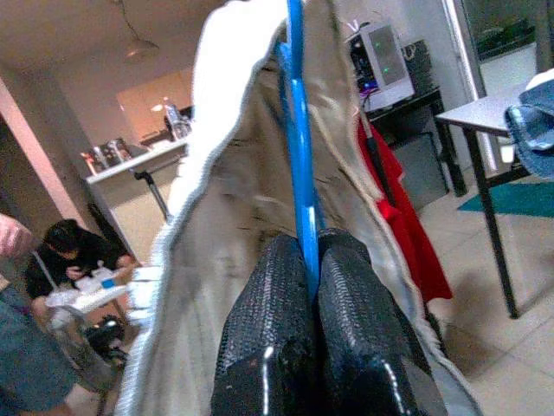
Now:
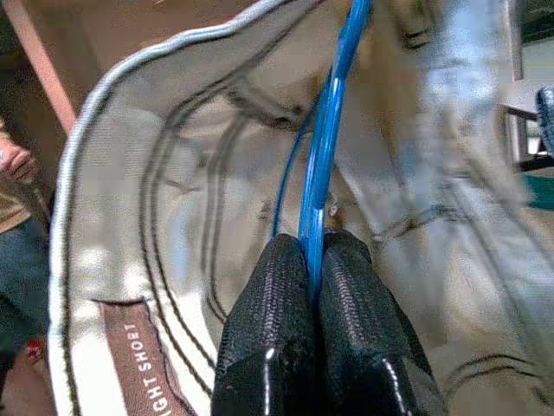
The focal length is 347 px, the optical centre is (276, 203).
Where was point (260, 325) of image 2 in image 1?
on the gripper
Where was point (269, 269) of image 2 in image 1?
on the gripper
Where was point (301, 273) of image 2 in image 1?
on the gripper
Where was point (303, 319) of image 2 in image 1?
on the gripper
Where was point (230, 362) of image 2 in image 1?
on the gripper
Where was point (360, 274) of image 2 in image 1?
on the gripper
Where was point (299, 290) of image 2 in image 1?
on the gripper
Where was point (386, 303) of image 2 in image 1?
on the gripper
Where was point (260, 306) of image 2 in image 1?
on the gripper
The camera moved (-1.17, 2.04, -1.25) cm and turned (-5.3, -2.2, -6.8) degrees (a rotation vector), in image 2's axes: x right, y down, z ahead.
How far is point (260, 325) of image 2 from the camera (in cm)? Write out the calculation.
Match in image 1: it moves with the camera, so can't triangulate
Estimated depth ≈ 6.1 cm
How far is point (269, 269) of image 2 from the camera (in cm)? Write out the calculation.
Match in image 1: it moves with the camera, so can't triangulate
Estimated depth ≈ 7.1 cm
